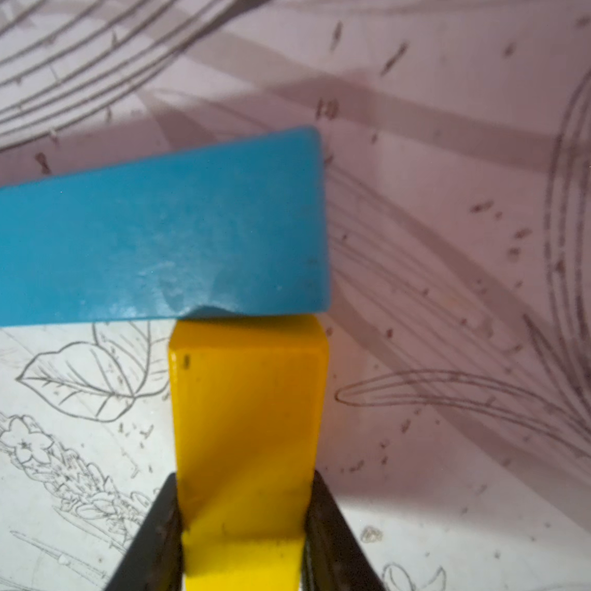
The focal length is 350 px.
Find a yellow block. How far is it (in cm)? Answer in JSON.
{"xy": [249, 367], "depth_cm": 6.7}
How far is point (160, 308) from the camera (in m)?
0.071
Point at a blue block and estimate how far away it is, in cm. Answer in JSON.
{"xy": [204, 262], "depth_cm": 6.6}
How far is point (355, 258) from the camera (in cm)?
7.6
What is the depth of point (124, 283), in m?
0.071
